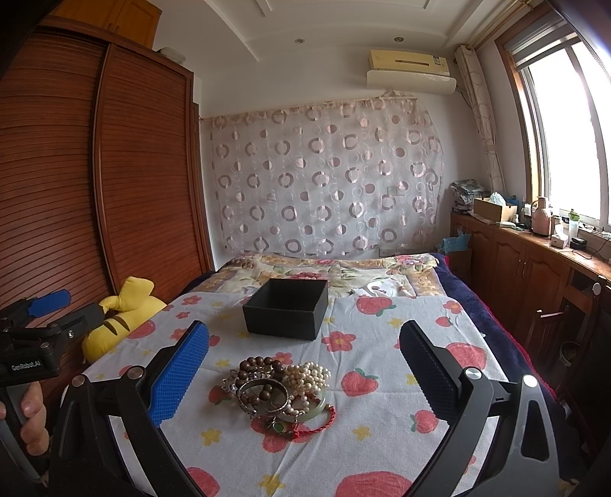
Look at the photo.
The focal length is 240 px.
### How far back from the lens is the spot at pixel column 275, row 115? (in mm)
Roughly 1974 millimetres from the viewpoint.

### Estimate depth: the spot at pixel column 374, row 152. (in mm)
Around 1940 millimetres.

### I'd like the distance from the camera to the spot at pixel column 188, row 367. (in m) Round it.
The camera is 0.09 metres from the spot at pixel column 188, row 367.

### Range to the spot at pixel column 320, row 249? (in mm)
About 2304 millimetres.

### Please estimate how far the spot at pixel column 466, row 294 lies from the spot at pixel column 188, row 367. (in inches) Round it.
Approximately 47 inches.

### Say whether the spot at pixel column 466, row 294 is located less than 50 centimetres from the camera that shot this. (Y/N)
N

